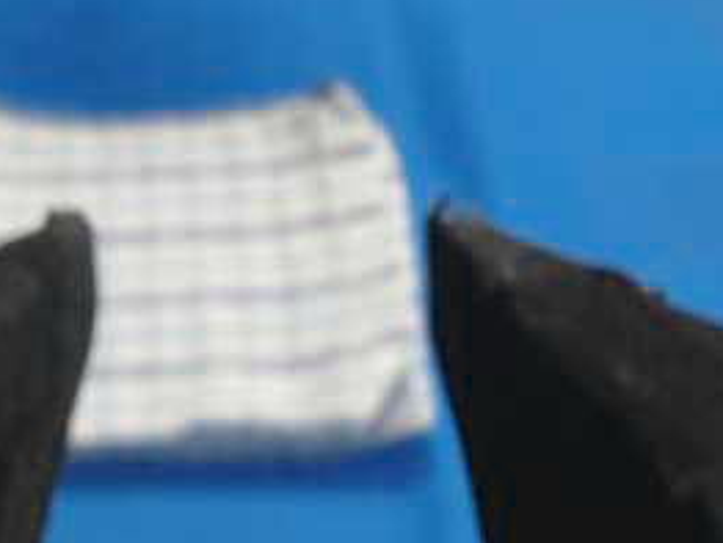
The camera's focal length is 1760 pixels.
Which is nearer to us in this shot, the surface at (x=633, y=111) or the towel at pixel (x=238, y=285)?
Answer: the towel at pixel (x=238, y=285)
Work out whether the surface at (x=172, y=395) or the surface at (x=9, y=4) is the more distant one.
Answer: the surface at (x=9, y=4)
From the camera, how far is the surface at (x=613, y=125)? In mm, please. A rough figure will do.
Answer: 577 millimeters
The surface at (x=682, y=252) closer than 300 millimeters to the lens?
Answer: no
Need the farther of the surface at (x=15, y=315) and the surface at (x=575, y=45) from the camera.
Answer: the surface at (x=575, y=45)
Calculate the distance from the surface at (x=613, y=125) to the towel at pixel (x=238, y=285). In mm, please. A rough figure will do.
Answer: 149 millimeters
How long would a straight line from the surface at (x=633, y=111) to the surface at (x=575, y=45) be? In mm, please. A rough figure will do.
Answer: 39 millimeters
